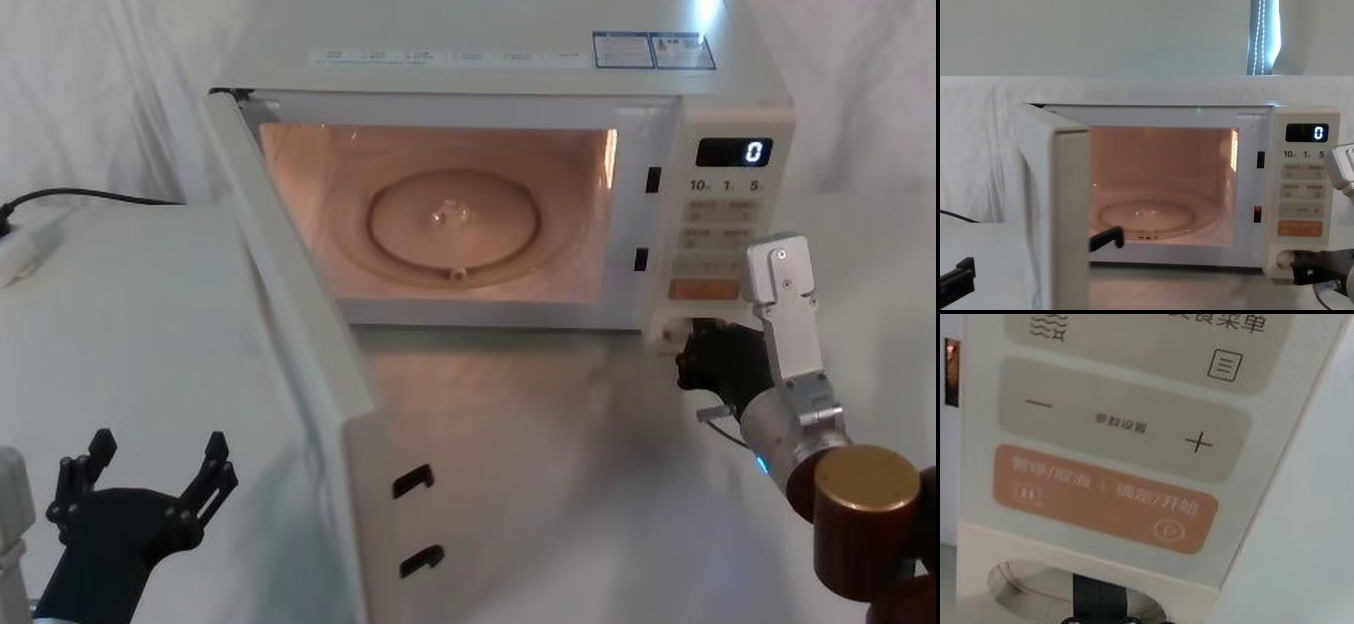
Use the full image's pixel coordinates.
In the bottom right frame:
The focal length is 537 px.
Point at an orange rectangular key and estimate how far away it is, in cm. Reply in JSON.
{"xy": [1106, 497], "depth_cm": 14.0}
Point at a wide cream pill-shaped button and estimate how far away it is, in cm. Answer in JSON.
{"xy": [1024, 583], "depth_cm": 17.0}
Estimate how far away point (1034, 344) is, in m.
0.120
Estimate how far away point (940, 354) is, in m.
0.130
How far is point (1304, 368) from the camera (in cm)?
11.0
